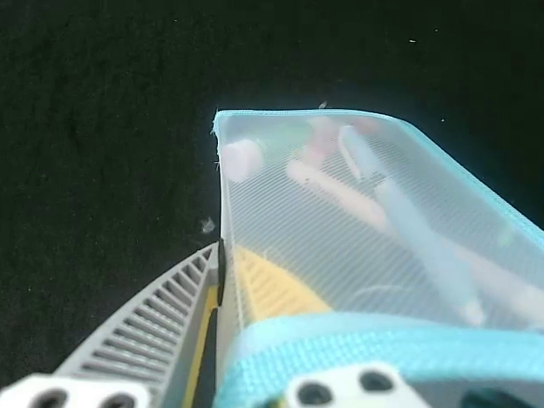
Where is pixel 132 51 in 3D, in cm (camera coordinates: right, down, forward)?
(-8.9, -9.7, 25.0)

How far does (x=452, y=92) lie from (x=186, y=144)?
0.174 meters

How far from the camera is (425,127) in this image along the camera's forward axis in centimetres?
25.5

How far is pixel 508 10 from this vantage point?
0.261 m

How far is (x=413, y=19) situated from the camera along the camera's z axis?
0.258m

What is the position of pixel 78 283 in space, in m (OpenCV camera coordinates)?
(-0.120, 0.050, 0.246)

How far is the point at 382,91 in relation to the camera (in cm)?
25.6

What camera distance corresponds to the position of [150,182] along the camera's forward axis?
0.247 meters

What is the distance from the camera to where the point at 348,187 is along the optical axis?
231 millimetres

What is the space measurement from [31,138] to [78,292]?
0.332ft

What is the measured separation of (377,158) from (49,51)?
21.6 centimetres

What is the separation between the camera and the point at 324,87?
0.254 meters

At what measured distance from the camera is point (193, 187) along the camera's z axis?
248 millimetres
